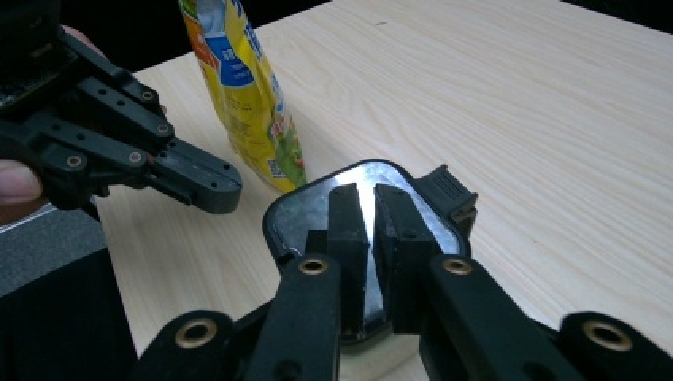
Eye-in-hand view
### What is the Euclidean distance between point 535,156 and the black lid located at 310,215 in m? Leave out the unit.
0.226

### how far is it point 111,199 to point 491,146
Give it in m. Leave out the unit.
0.329

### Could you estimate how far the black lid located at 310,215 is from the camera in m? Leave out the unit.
0.153

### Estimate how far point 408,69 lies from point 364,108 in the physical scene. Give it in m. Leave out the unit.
0.085

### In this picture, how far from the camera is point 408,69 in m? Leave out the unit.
0.383

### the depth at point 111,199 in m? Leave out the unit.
0.293

